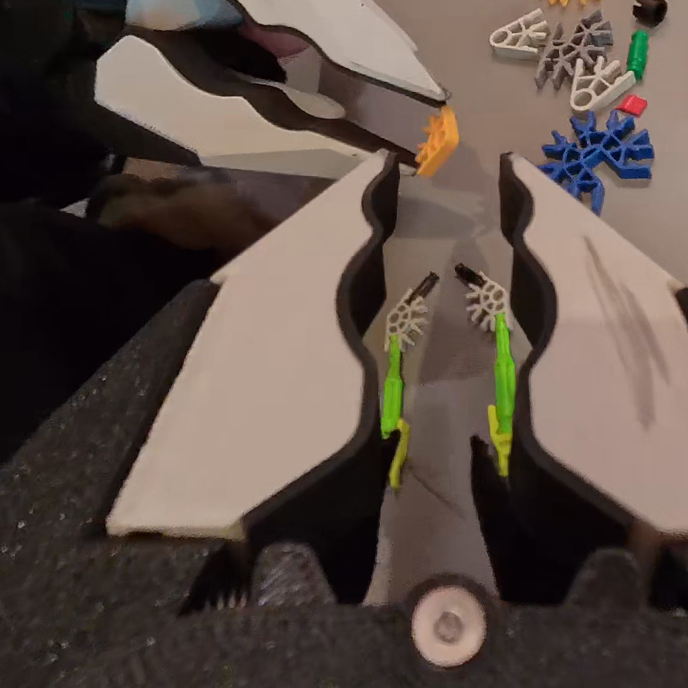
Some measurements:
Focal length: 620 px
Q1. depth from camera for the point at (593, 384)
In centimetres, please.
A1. Around 7.6 centimetres.

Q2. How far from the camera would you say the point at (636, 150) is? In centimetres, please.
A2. I'd say 17.8 centimetres.

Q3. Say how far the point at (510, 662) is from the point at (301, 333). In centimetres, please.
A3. Straight line: 4.9 centimetres.

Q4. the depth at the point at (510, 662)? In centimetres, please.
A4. It's roughly 5.3 centimetres from the lens.

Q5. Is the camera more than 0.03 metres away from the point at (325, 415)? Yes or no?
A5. Yes

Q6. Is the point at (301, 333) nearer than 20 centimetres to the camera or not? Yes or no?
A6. Yes

